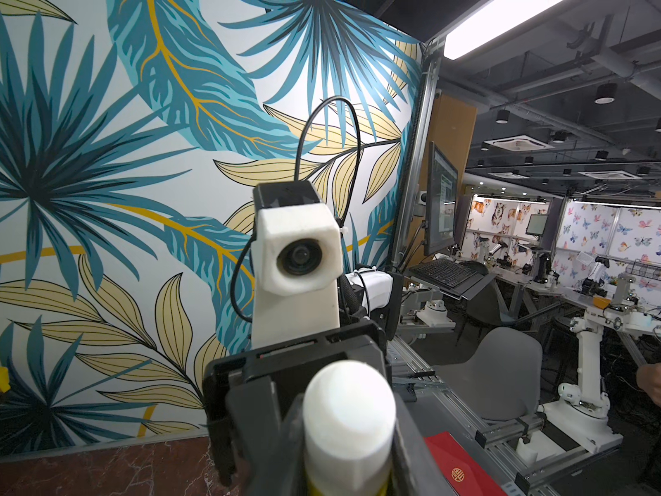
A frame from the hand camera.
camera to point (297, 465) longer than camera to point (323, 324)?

No

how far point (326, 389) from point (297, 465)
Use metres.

0.017 metres

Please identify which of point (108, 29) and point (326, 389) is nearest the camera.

Point (326, 389)

